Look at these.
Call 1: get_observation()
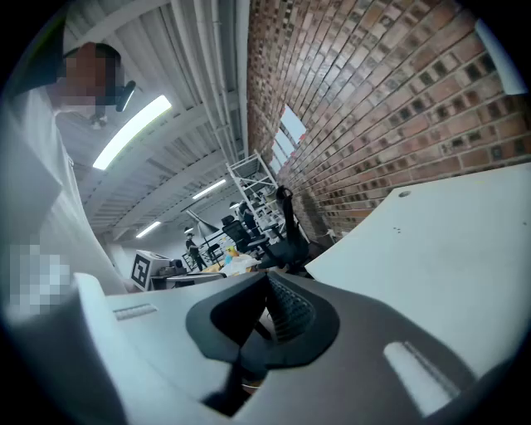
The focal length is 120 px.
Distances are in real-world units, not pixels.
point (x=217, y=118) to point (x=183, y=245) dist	13.4 feet
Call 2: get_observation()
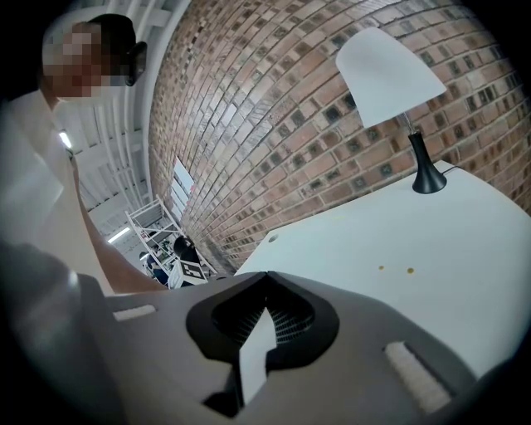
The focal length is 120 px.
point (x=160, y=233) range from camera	5.5 feet
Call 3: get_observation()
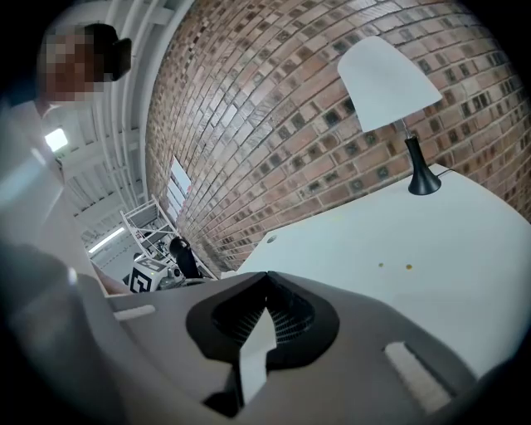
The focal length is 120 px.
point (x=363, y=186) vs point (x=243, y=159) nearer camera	point (x=363, y=186)
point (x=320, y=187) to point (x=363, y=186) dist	0.5 feet
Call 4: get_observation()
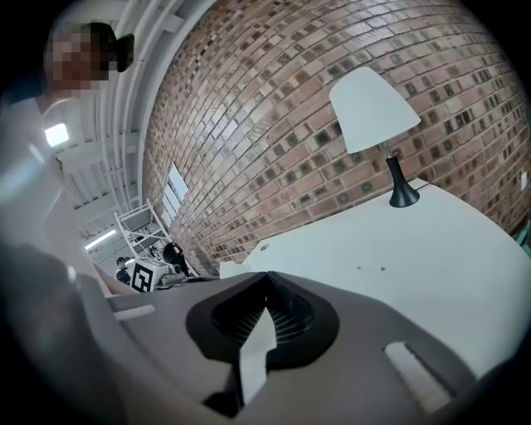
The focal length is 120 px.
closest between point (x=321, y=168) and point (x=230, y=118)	point (x=321, y=168)
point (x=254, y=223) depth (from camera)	2.4 feet
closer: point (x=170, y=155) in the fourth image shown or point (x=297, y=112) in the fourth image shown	point (x=297, y=112) in the fourth image shown
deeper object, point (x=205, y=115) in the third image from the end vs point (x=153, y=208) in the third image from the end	point (x=153, y=208) in the third image from the end
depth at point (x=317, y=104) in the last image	1.1 feet
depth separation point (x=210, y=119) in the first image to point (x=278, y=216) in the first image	2.5 feet
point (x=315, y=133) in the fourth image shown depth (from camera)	1.3 feet
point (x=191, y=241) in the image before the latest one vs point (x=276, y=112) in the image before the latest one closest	point (x=276, y=112) in the image before the latest one
